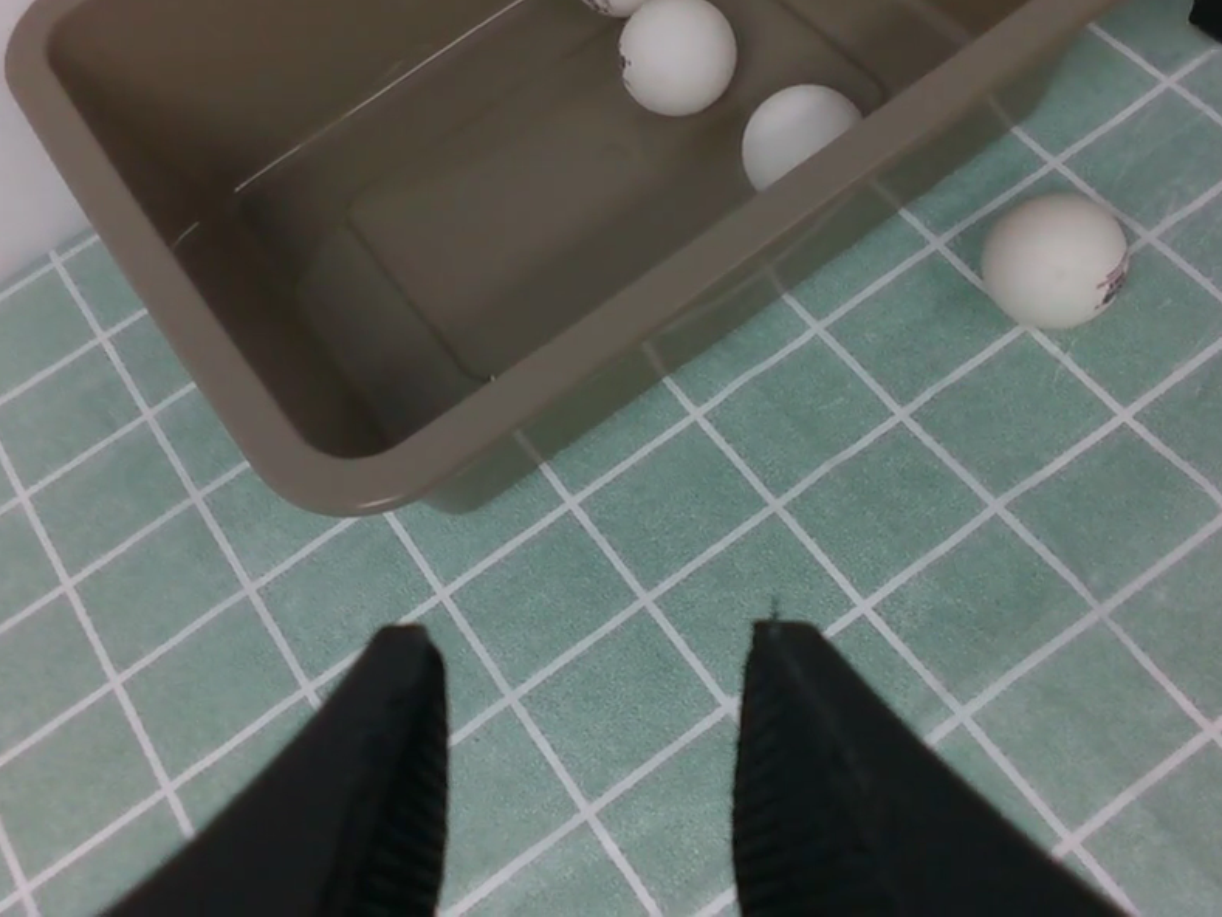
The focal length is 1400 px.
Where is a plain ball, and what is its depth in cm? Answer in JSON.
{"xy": [1053, 253], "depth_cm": 39.9}
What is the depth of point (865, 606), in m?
0.40
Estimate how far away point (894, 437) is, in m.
0.42
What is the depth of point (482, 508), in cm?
43.4
